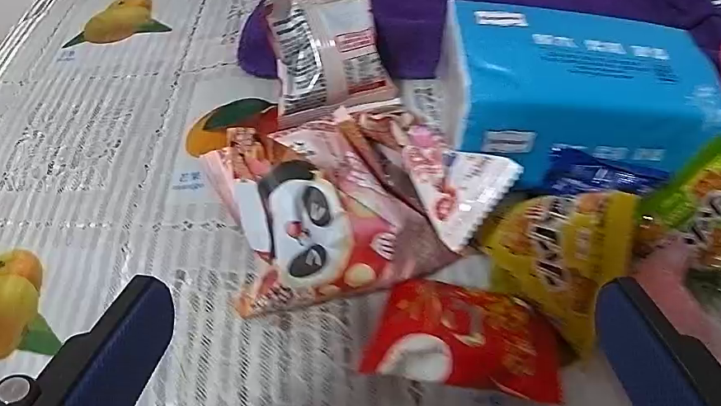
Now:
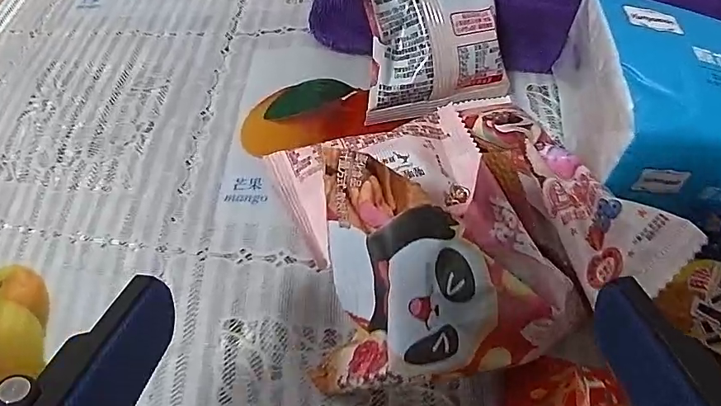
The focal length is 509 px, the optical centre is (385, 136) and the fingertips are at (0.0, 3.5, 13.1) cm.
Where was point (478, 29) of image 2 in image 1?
[359, 45]
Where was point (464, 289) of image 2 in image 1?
[324, 215]
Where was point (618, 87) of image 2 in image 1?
[460, 72]
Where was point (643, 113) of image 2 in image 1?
[478, 87]
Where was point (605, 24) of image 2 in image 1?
[457, 26]
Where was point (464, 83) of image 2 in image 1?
[354, 90]
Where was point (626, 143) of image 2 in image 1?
[466, 112]
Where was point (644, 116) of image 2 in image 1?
[479, 90]
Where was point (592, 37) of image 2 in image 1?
[449, 39]
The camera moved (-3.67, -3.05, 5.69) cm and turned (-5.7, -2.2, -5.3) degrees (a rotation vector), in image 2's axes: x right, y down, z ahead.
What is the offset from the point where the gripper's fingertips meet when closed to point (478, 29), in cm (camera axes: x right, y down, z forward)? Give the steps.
Match in image 1: (359, 45)
Lens distortion: small
Corrected for the turn = (359, 45) rotated by (5.7, 2.2, 5.3) degrees = (389, -9)
Shift in x = 389 − 478 = -89 px
Pixels from centre = 389 − 385 = 4 px
Depth = (focal length × move right − pixels from centre × move ahead) ÷ shift = (509 × (-3.67) − 4 × 5.69) ÷ (-89) = (-1868.03 − 22.76) ÷ (-89) = -1890.79 ÷ (-89) = 21.2 cm
Right of the camera ≈ 4.0 cm
Down from the camera ≈ -4.6 cm
From the fingertips = (right, down, depth) − fingertips = (4.0, -4.6, 21.2) − (0.0, 3.5, 13.1) = (4.0, -8.1, 8.1) cm
Between the fingers? no
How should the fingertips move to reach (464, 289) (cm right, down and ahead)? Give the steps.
Match in image 1: (324, 215)
Lens distortion: small
Corrected for the turn = (324, 215) rotated by (5.7, 2.2, 5.3) degrees = (340, 159)
Shift in y = 159 − 289 = -130 px
Pixels from centre = 159 − 136 = 23 px
Depth = (focal length × move down − pixels from centre × move ahead) ÷ shift = (509 × (-3.05) − 23 × 5.69) ÷ (-130) = (-1552.45 − 130.87) ÷ (-130) = -1683.32 ÷ (-130) = 12.9 cm
Right of the camera ≈ 2.1 cm
Down from the camera ≈ 4.0 cm
From the fingertips = (right, down, depth) − fingertips = (2.1, 4.0, 12.9) − (0.0, 3.5, 13.1) = (2.1, 0.5, -0.2) cm
Between the fingers? maybe
